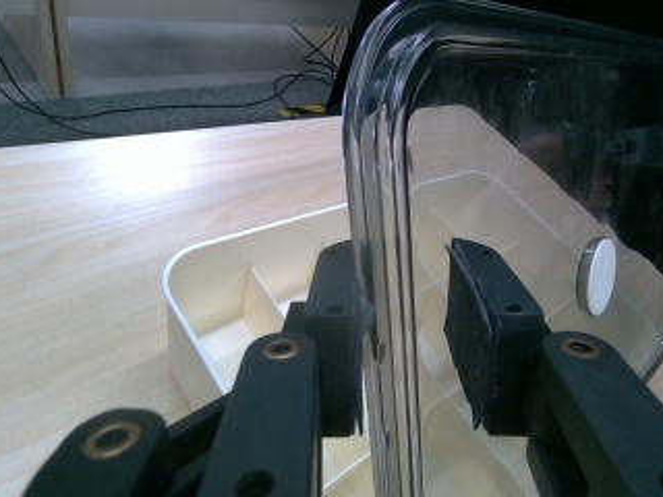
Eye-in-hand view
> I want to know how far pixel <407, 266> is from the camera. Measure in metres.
0.088m
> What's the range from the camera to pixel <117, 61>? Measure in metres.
1.561m
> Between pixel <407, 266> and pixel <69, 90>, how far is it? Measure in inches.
61.8in
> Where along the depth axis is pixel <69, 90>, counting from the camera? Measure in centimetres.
136.7cm
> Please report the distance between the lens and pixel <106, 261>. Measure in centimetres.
30.6cm
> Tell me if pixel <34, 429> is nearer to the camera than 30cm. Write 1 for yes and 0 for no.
1
